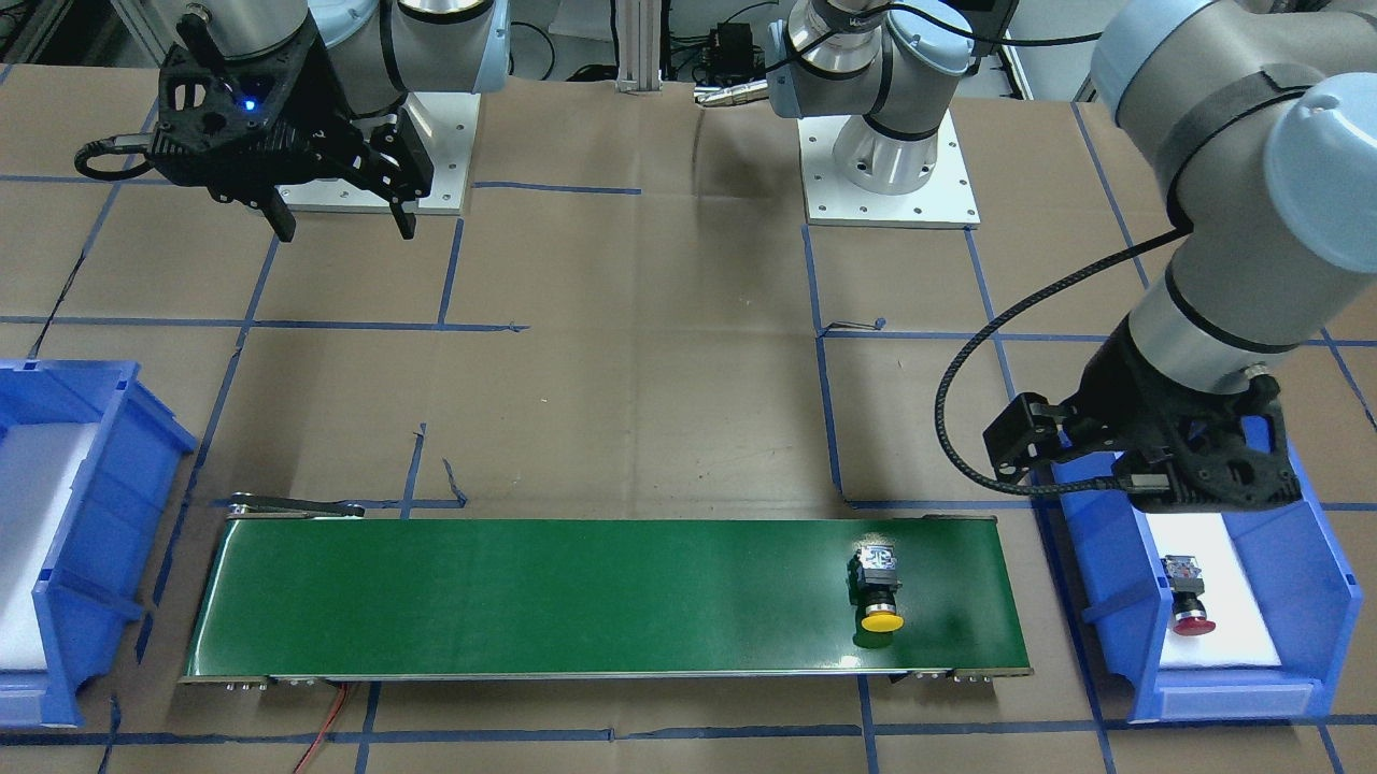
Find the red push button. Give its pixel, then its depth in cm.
(1182, 572), 78.8 cm
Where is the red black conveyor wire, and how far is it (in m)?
(342, 685), 0.721 m
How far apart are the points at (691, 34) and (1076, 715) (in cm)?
215.0
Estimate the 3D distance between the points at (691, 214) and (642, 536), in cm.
51.8
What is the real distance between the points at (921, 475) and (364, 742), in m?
0.656
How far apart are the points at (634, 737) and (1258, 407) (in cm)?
59.4
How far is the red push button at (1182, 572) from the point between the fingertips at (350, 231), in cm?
86.7
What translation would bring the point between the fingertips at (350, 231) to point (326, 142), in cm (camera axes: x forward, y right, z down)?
-8.5, 2.3, -4.0
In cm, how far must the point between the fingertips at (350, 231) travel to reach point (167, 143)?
17.8
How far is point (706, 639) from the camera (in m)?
0.718
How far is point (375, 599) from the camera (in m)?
0.720
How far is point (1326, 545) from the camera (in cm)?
73.0
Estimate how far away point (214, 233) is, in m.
1.021
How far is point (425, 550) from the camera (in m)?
0.745
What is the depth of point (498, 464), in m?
0.871
